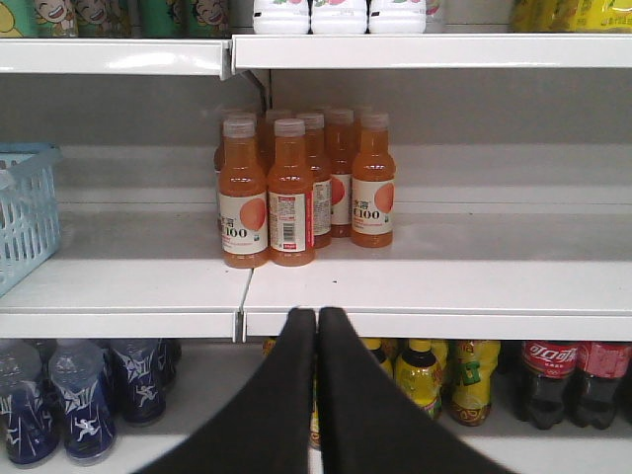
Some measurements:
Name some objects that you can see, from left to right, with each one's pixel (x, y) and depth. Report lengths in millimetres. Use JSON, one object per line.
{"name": "light blue plastic basket", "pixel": [30, 229], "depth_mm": 639}
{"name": "dark blue bottle", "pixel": [32, 435], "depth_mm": 711}
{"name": "orange juice bottle", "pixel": [242, 181], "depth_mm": 632}
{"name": "orange juice bottle", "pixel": [268, 136], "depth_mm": 670}
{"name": "orange juice bottle", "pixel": [290, 180], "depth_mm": 638}
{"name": "orange juice bottle", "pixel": [320, 164], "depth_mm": 690}
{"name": "orange juice bottle", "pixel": [339, 130], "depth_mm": 730}
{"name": "orange juice bottle", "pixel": [373, 168], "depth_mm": 700}
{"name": "yellow bottle", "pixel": [418, 372], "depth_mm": 675}
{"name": "yellow bottle", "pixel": [475, 361], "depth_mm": 750}
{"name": "dark cola bottle", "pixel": [547, 367], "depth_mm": 747}
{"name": "dark cola bottle", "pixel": [601, 366], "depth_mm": 742}

